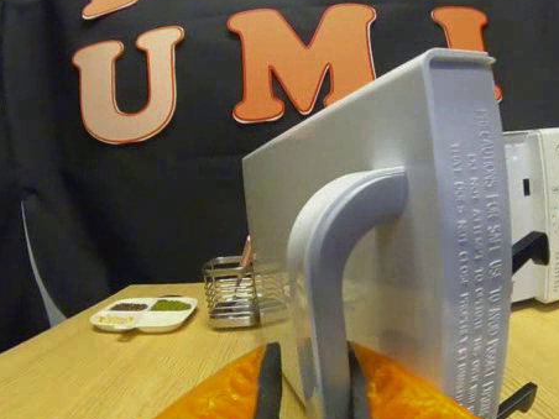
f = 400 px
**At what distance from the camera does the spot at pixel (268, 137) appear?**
around 84.8 cm

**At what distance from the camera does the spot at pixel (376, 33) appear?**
around 81.0 cm

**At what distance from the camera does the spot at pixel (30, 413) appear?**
around 25.9 cm

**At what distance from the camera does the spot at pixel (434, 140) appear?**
around 10.7 cm

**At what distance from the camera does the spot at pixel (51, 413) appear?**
around 26.7 cm

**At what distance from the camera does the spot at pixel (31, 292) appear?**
around 90.6 cm

